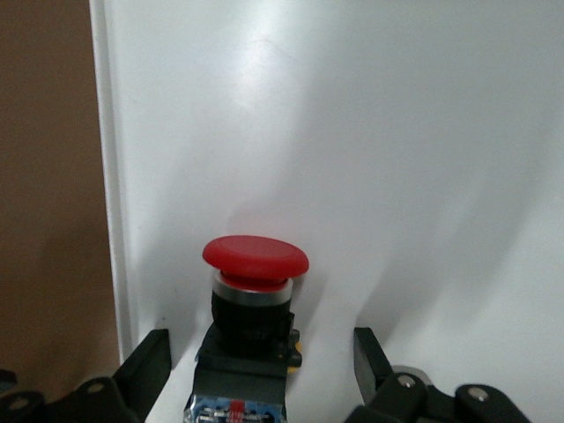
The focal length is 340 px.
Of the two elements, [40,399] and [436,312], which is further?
[436,312]

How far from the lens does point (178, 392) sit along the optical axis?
0.552ft

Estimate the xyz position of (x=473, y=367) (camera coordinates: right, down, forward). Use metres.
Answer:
(0.095, 0.077, 0.170)

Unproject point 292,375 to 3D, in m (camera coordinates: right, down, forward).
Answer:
(0.004, 0.080, 0.167)

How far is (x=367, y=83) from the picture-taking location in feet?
0.49

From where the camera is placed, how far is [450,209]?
158 millimetres

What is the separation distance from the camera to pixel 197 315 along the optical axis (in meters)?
0.16

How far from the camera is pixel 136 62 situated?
147 mm

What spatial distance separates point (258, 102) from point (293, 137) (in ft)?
0.07

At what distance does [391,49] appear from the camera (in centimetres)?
14.7

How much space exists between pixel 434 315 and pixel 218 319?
0.10 metres

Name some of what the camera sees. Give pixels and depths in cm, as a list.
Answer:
- button [255,255]: 13.1 cm

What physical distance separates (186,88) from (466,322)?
17.2cm

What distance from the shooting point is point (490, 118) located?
15.2 centimetres

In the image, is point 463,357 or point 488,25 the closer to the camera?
point 488,25

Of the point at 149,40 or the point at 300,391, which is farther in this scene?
the point at 300,391

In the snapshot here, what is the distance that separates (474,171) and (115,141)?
6.43 inches

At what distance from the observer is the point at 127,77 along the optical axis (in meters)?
0.15
